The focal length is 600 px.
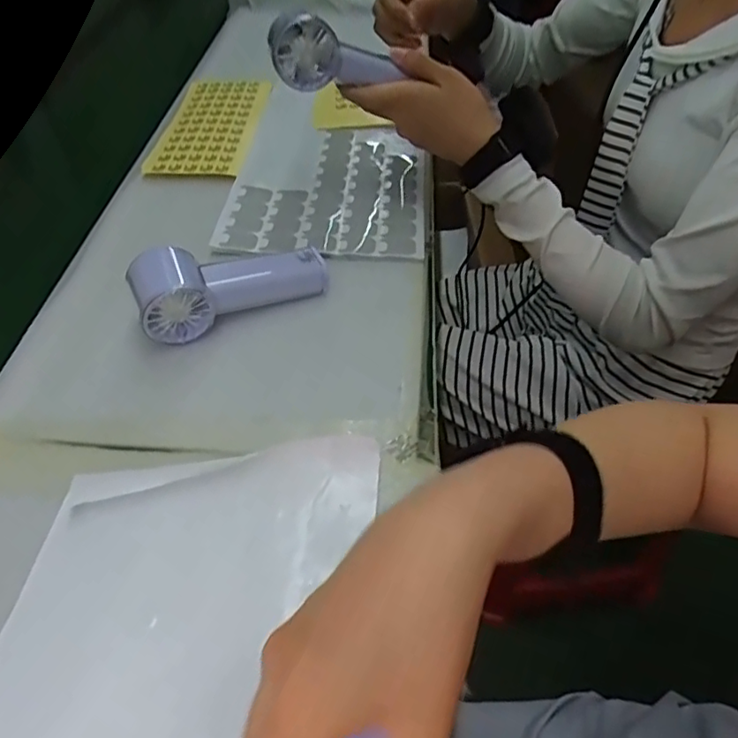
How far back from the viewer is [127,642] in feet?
1.044

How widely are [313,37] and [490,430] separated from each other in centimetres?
45.9

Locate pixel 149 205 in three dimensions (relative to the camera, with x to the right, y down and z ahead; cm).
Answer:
(-22.2, -16.6, 60.6)

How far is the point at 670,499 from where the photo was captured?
30.9 cm

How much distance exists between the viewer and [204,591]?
0.336 meters

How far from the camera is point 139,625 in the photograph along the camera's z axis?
1.064 ft

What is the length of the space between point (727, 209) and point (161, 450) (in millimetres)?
450

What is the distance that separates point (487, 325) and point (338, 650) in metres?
0.675

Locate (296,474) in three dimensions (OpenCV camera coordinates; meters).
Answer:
(-0.045, 0.065, 0.372)

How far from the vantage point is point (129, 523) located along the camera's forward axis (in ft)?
1.168

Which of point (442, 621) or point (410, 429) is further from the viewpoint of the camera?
point (410, 429)

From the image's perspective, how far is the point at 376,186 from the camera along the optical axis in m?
0.628

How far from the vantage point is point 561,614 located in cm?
61.4

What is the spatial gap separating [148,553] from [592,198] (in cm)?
54.1

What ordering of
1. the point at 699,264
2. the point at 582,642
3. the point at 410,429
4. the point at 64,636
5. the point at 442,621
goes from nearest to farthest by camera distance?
the point at 442,621, the point at 64,636, the point at 410,429, the point at 699,264, the point at 582,642

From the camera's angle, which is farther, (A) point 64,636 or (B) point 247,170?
(B) point 247,170

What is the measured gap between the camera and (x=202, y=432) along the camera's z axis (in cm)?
41.6

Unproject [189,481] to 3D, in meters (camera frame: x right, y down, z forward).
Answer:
(-0.111, 0.069, 0.369)

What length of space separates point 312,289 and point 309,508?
20.5 cm

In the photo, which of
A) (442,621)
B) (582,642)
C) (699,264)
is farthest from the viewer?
(582,642)

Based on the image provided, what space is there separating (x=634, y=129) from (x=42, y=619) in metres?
0.602

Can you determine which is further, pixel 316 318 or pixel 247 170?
pixel 247 170

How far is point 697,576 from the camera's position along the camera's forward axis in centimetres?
56.0
